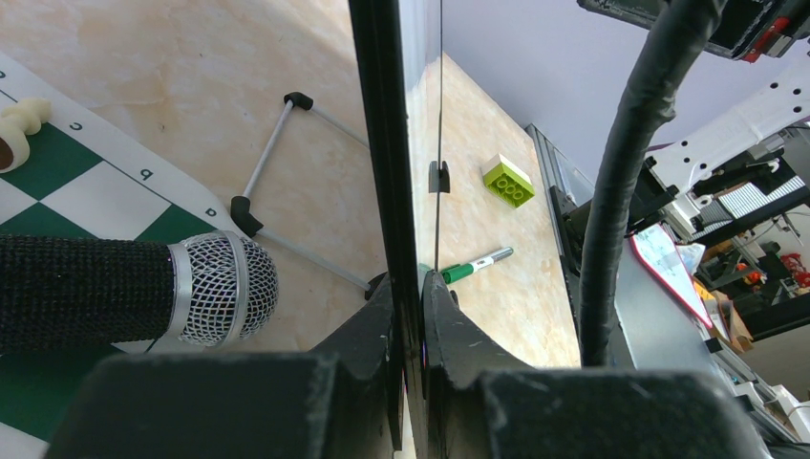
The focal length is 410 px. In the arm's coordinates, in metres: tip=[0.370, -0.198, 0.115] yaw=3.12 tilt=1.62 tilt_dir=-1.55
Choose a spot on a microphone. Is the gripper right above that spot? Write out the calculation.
Microphone: at (91, 291)
Where the gripper would land: (285, 380)
Gap right in the image ≈ -0.090 m
Gap up in the image ≈ -0.009 m, ignoring height (the point only appears above the landing spot because of the viewpoint)
Image right, in the arm's axes = (cos(yaw), sin(yaw)) = (cos(3.12), sin(3.12)) = (-1.000, 0.022)
Image up, in the arm's axes = (-sin(yaw), cos(yaw)) = (-0.022, -1.000)
Move = gap right × image right + gap up × image up = -0.090 × (-1.000, 0.022) + (-0.009) × (-0.022, -1.000) = (0.090, 0.007) m
Goal = tip + move = (0.370, -0.198) + (0.090, 0.007) = (0.460, -0.191) m
Length of the move = √(0.090² + 0.007²) = 0.090 m
Lined up (within 0.02 m)? 0.090 ≥ 0.02, so no
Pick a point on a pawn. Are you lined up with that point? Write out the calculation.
Pawn: at (24, 117)
Where the gripper would land: (285, 380)
Gap right in the image ≈ -0.151 m
Gap up in the image ≈ 0.070 m
Image right, in the arm's axes = (cos(yaw), sin(yaw)) = (cos(3.12), sin(3.12)) = (-1.000, 0.022)
Image up, in the arm's axes = (-sin(yaw), cos(yaw)) = (-0.022, -1.000)
Move = gap right × image right + gap up × image up = -0.151 × (-1.000, 0.022) + 0.070 × (-0.022, -1.000) = (0.149, -0.073) m
Goal = tip + move = (0.370, -0.198) + (0.149, -0.073) = (0.519, -0.271) m
Length of the move = √(0.149² + (-0.073)²) = 0.166 m
Lined up (within 0.02 m)? 0.166 ≥ 0.02, so no
